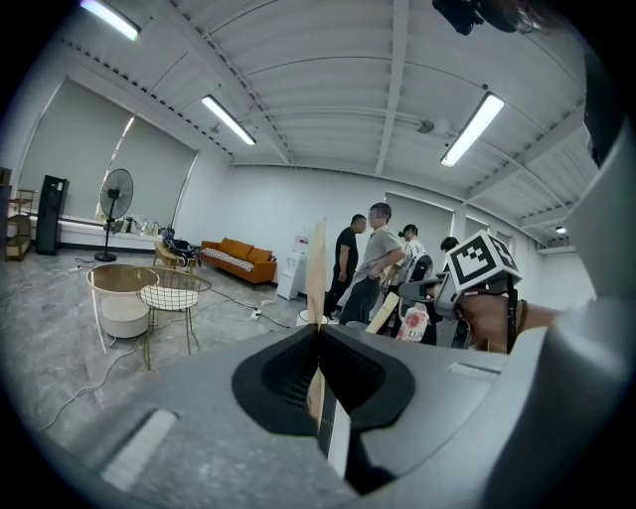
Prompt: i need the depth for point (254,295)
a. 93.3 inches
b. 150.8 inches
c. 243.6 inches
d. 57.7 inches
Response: a. 93.3 inches

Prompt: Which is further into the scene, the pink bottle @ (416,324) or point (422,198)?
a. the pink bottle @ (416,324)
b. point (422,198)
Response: b. point (422,198)

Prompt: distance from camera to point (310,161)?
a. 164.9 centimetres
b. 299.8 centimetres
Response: b. 299.8 centimetres

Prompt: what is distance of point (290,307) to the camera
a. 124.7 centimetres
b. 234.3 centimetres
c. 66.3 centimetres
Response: b. 234.3 centimetres

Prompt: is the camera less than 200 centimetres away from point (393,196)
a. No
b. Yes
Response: a. No

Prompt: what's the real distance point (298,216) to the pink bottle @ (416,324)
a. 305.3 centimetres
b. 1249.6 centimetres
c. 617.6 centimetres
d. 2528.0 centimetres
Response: a. 305.3 centimetres

